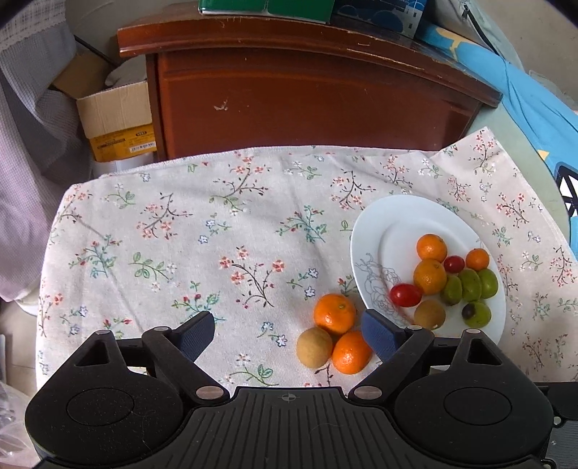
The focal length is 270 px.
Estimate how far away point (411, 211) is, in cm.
29.0
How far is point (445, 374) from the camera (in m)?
0.060
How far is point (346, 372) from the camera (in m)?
0.174
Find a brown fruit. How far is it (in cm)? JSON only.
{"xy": [314, 347], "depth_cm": 17.7}
